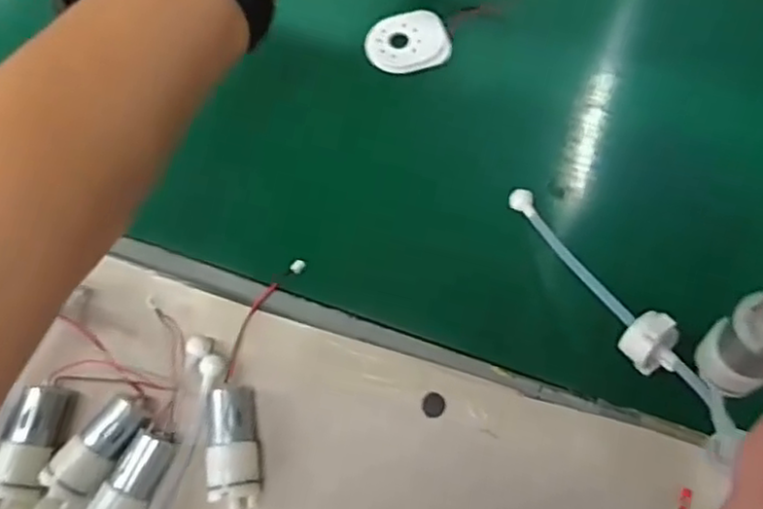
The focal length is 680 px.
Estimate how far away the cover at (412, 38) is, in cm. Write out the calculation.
Endpoints: (363, 42), (452, 42)
Real size ≈ 6.4 cm
Size in pixels = 452 − 363 = 89 px
Distance from the camera = focal length × real size / size in pixels = 680 × 6.4 / 89 = 48.9 cm
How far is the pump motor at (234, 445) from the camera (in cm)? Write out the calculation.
Endpoints: (234, 385), (234, 505)
Real size ≈ 6.5 cm
Size in pixels = 505 − 385 = 120 px
Distance from the camera = focal length × real size / size in pixels = 680 × 6.5 / 120 = 36.8 cm
